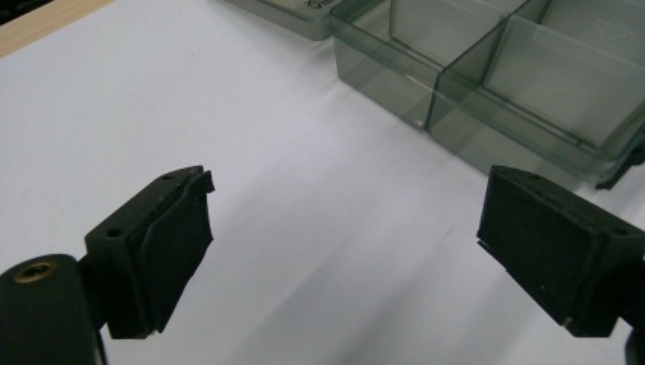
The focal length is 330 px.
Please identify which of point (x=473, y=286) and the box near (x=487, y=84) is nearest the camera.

The nearer one is point (x=473, y=286).

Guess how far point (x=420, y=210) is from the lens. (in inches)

Maybe 6 in.

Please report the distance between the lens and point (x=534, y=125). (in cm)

Point (x=534, y=125) sits about 11 cm away.

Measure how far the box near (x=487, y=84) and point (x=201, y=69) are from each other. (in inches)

7 in

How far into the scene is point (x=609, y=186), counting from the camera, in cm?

Somewhere near 13 cm.

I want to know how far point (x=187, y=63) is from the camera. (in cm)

About 21 cm.

